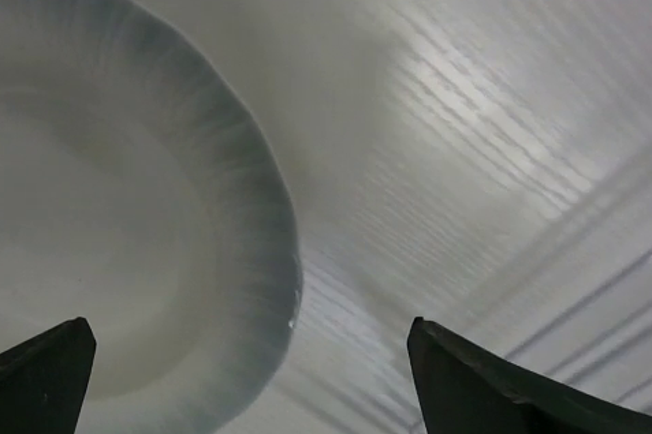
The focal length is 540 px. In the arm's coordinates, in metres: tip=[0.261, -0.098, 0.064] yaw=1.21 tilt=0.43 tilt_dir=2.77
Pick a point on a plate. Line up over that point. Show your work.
Plate: at (45, 161)
Where the gripper would land: (251, 252)
Gap right in the image ~ -0.073 m
Gap up in the image ~ 0.034 m
Image right, in the arm's axes = (cos(yaw), sin(yaw)) = (cos(1.21), sin(1.21)) = (0.353, 0.936)
Image up, in the arm's axes = (-sin(yaw), cos(yaw)) = (-0.936, 0.353)
Move = gap right * image right + gap up * image up = -0.073 * (0.353, 0.936) + 0.034 * (-0.936, 0.353) = (-0.058, -0.056) m
New position = tip + move = (0.261, -0.098) + (-0.058, -0.056) = (0.203, -0.154) m
Distance to move = sqrt((-0.058)**2 + (-0.056)**2) = 0.081 m
Lined up before the move (within 0.02 m)? 0.081 >= 0.02, so no
